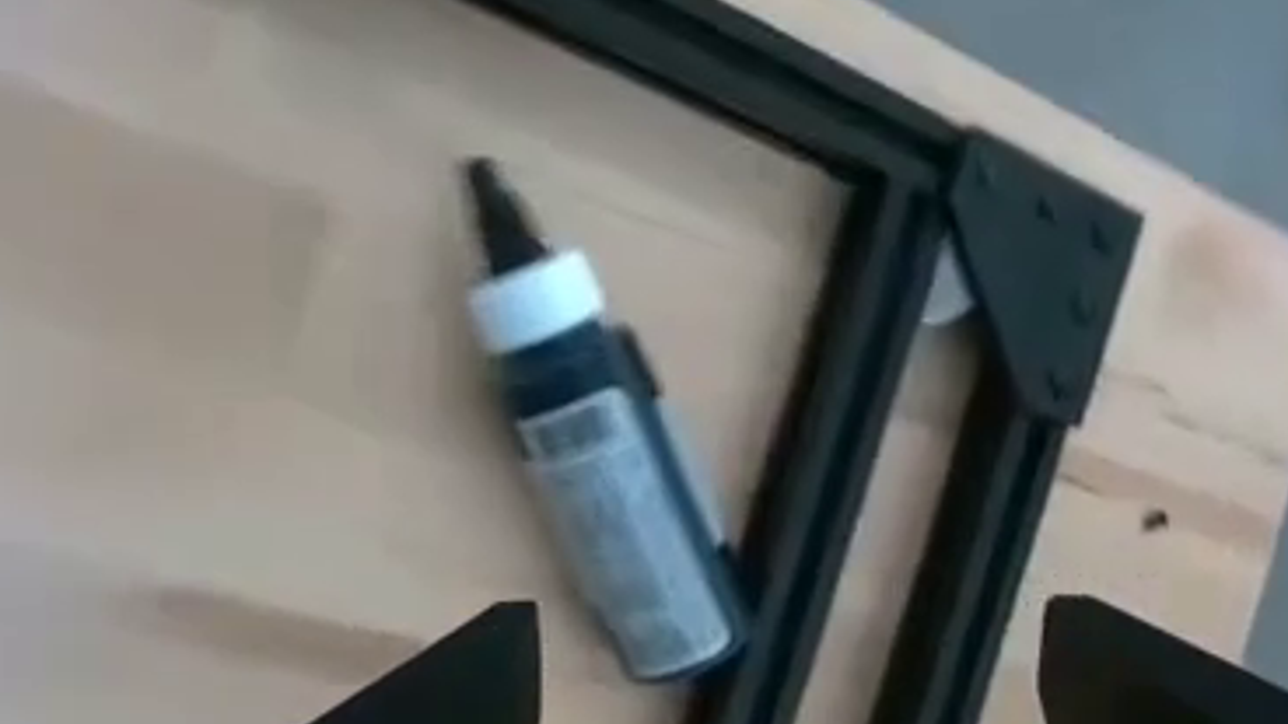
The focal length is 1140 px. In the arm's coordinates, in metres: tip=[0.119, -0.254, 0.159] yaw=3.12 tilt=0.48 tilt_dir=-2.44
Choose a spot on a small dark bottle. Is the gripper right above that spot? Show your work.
Small dark bottle: pixel (635, 526)
Going straight down, the gripper lands at: (497, 515)
Offset right in the picture: about 0.025 m
Offset up in the picture: about 0.000 m
Picture right, in the arm's axes = (cos(yaw), sin(yaw)) = (cos(3.12), sin(3.12)) = (-1.000, 0.022)
Picture up, in the arm's axes = (-sin(yaw), cos(yaw)) = (-0.022, -1.000)
Move = offset right * picture right + offset up * picture up = 0.025 * (-1.000, 0.022) + 0.000 * (-0.022, -1.000) = (-0.025, 0.001) m
New position = tip + move = (0.119, -0.254) + (-0.025, 0.001) = (0.094, -0.253) m
Distance to move = sqrt((-0.025)^2 + 0.001^2) = 0.025 m
Lined up (within 0.02 m)? 0.025 >= 0.02, so no
